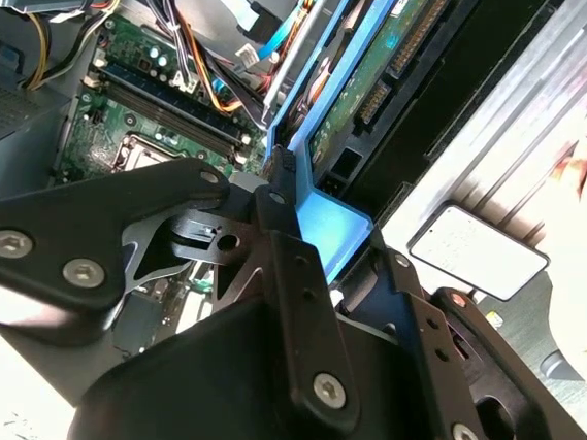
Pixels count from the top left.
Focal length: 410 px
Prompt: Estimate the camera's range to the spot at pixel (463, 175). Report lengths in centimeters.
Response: It's about 44.0 cm away.

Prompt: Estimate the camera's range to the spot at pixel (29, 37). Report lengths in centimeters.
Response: It's about 36.2 cm away.

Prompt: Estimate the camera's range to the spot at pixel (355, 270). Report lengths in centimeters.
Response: It's about 13.0 cm away.

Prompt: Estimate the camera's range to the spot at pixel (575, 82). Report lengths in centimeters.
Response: It's about 39.2 cm away.

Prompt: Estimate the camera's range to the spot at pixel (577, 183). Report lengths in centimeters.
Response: It's about 41.5 cm away.

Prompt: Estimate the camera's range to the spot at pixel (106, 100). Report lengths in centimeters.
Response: It's about 38.1 cm away.

